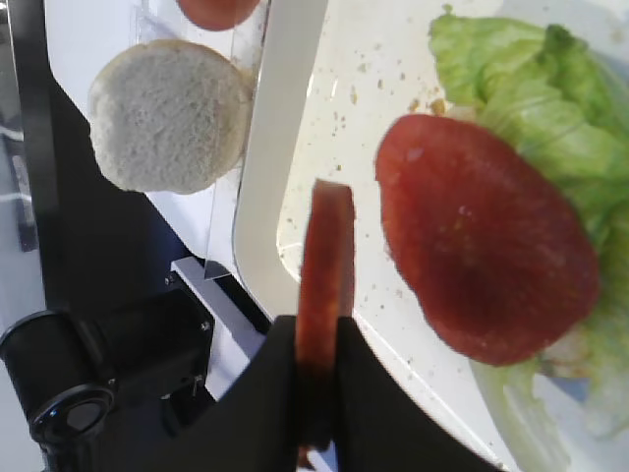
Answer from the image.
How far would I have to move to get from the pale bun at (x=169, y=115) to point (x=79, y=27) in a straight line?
About 32.4 cm apart.
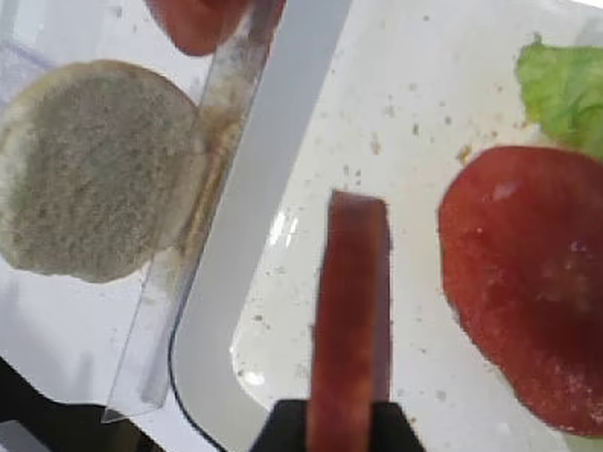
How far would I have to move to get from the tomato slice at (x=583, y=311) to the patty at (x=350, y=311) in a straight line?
About 10.4 cm apart.
